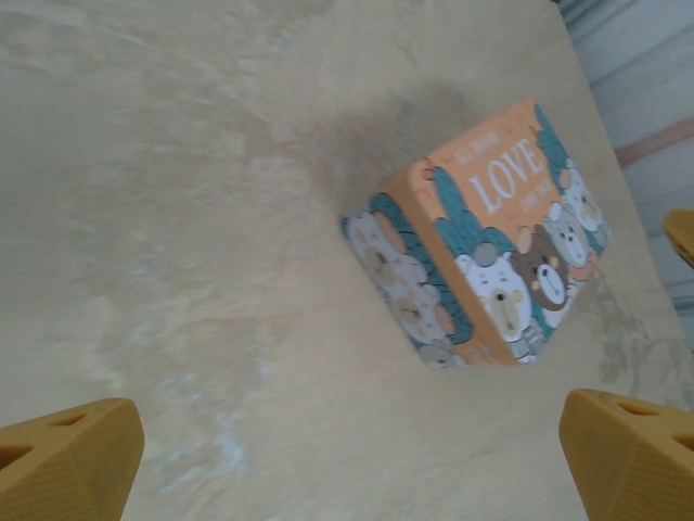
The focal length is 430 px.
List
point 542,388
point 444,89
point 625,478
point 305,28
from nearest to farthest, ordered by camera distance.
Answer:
point 625,478 → point 305,28 → point 542,388 → point 444,89

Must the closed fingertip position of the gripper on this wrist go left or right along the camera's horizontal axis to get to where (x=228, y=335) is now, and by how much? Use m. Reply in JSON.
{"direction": "left", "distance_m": 0.062}

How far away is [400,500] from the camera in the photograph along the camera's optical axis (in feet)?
0.81

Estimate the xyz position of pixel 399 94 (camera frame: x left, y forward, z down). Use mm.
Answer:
(-46, 349, -136)

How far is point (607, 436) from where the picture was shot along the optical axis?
0.08 m

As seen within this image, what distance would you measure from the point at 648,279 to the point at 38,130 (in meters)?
0.61

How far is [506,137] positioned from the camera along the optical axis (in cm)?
27.9

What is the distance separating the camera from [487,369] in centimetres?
31.7

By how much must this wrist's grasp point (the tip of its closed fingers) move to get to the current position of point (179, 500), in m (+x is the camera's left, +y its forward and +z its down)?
(0.075, 0.095, 0.073)

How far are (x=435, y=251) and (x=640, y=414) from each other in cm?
15.3

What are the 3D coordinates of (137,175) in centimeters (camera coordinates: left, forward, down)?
(10.6, 21.7, -4.4)

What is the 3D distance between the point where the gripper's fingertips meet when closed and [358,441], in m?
0.17

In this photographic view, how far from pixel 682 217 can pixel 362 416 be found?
0.29 m

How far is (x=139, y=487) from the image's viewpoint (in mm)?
182

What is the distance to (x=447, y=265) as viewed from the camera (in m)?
0.23

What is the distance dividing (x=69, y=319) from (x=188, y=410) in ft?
0.22

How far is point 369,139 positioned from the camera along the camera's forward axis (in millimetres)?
315

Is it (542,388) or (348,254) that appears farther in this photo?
(542,388)

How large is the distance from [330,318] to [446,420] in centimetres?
10.9

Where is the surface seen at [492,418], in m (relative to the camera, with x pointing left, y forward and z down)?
(-0.108, 0.306, 0.114)

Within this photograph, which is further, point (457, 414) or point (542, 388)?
point (542, 388)

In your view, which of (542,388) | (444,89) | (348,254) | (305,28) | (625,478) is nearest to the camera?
(625,478)

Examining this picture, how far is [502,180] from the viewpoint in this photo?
0.26 meters

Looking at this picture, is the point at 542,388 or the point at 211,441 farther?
the point at 542,388

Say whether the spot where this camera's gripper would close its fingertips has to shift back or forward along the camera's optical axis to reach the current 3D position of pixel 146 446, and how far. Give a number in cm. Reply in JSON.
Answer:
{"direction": "forward", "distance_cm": 9.4}

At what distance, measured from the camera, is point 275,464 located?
0.22 meters

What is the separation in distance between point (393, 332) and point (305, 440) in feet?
0.29
